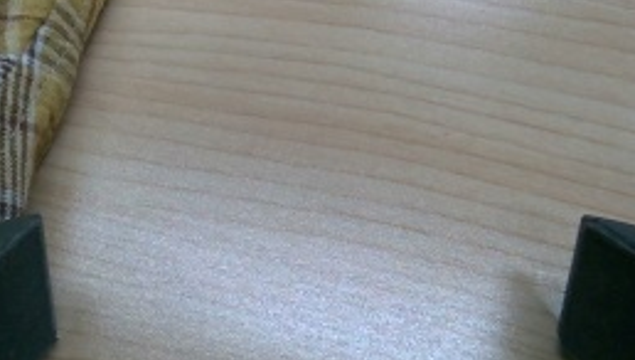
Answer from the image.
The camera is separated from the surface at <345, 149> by 0.119 metres.
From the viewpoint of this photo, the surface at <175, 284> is 0.100 metres away.
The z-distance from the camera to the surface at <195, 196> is 0.109 metres.
